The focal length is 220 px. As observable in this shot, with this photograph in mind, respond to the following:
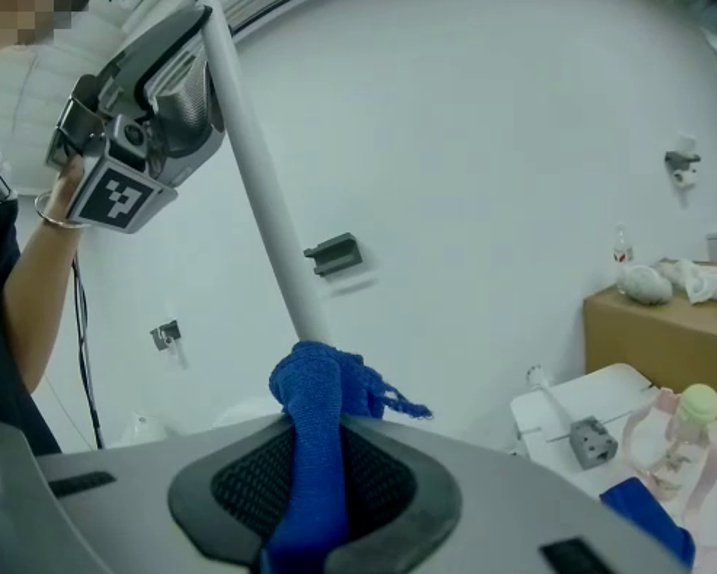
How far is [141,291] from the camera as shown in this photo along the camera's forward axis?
3.625 feet

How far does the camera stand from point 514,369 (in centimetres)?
70.6

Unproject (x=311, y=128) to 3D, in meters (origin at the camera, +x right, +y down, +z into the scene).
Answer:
(-0.171, -0.664, 0.807)

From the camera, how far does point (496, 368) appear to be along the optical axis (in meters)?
0.72

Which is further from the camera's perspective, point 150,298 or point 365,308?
point 150,298

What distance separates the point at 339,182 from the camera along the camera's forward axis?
31.47 inches

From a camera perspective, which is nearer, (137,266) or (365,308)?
(365,308)

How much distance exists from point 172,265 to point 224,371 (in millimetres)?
704

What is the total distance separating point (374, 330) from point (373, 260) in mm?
254

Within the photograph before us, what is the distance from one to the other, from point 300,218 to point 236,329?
1.968 ft

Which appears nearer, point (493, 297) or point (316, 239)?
point (493, 297)

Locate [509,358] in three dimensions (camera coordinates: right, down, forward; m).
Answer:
(0.552, 0.242, 0.708)

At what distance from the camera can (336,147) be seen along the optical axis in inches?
31.20

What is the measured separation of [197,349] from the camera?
3.306 feet

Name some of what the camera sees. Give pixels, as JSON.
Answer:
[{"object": "blue cloth", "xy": [323, 378]}]

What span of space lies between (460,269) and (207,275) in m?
1.12

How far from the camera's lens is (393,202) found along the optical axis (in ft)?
2.51

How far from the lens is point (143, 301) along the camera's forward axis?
110.7 centimetres
